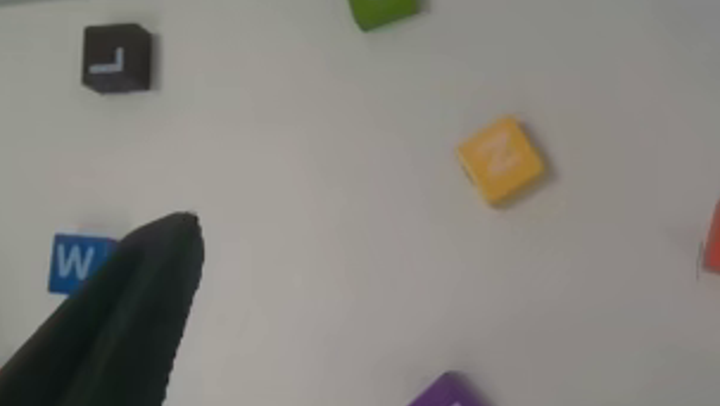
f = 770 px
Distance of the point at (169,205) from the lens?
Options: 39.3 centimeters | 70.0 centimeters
39.3 centimeters
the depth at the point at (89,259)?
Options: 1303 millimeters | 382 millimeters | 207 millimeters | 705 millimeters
382 millimeters
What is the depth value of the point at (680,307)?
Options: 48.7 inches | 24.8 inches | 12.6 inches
12.6 inches
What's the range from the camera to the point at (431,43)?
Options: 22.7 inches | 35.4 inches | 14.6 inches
14.6 inches
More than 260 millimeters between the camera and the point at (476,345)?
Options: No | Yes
Yes
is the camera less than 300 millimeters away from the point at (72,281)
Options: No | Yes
No
